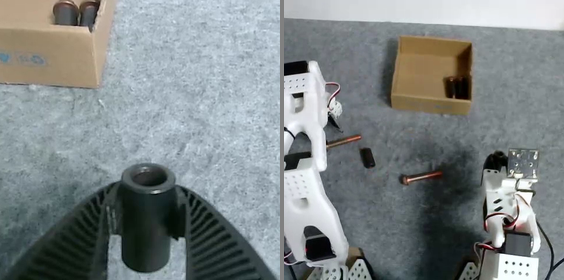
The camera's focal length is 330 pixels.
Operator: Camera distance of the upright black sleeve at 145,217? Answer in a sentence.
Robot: The upright black sleeve at 145,217 sits 118 mm from the camera.
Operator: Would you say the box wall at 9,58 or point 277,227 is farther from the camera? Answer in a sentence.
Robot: Between the box wall at 9,58 and point 277,227, the one lying at greater depth is the box wall at 9,58.
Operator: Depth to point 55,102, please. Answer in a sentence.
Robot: Relative to the camera, point 55,102 sits at a depth of 238 mm.
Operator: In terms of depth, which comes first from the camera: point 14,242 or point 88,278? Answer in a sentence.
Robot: Between point 14,242 and point 88,278, the one closer to the camera is point 88,278.
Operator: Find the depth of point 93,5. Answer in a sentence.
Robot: Judging by eye, point 93,5 is 272 mm from the camera.
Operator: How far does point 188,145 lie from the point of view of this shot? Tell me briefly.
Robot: Point 188,145 is at a depth of 216 mm.
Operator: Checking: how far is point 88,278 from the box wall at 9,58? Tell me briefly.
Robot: Straight-line distance, point 88,278 to the box wall at 9,58: 184 mm.
